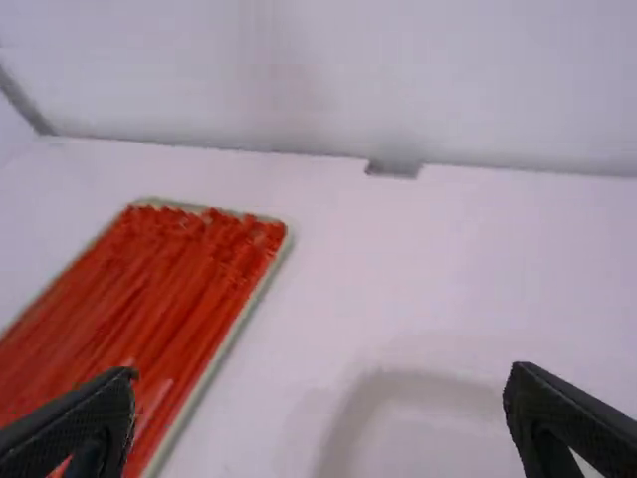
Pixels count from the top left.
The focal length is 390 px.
the dish at (418, 417) camera distance: 0.279 metres
which nearer the surface at (18, 230) vs the surface at (417, 349): the surface at (417, 349)
range to the surface at (319, 295): 0.375 metres
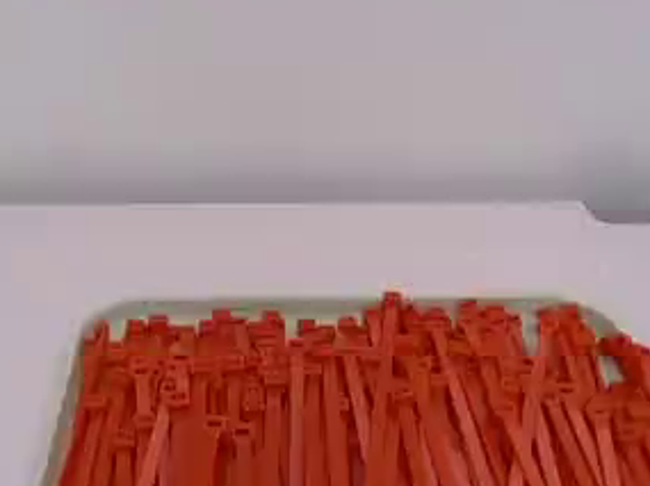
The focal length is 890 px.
the surface at (569, 215) camera distance: 0.571 metres
which nearer the surface at (445, 414) vs the small grey bracket at (642, 211): the surface at (445, 414)
range to the surface at (240, 484): 0.331 metres
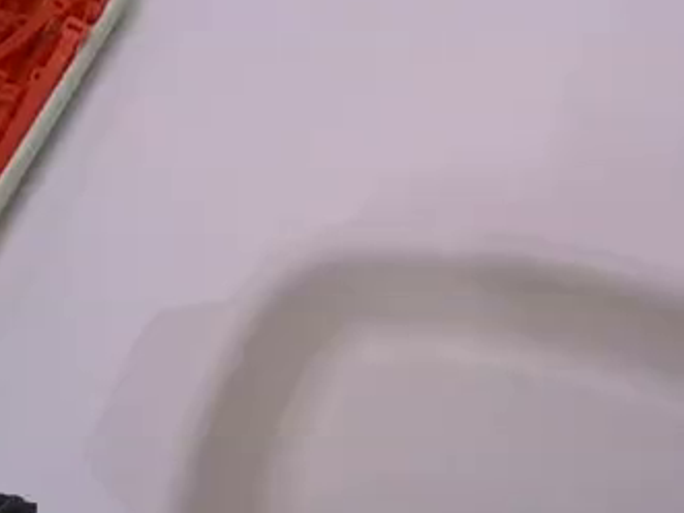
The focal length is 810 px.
the surface at (85, 501) camera distance: 0.268 metres
which nearer the bowl at (536, 276) vs the surface at (335, 152): the bowl at (536, 276)
range to the surface at (587, 447): 0.247 metres
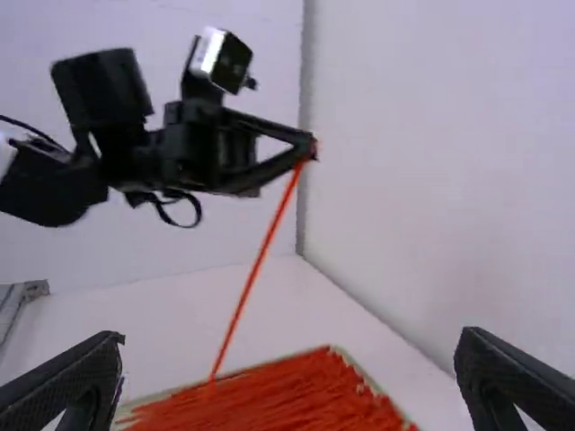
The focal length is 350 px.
the surface at (233, 162) camera distance: 0.271 metres
which nearer the surface at (86, 31) vs the surface at (403, 377): the surface at (403, 377)
range to the surface at (383, 91): 0.680 metres
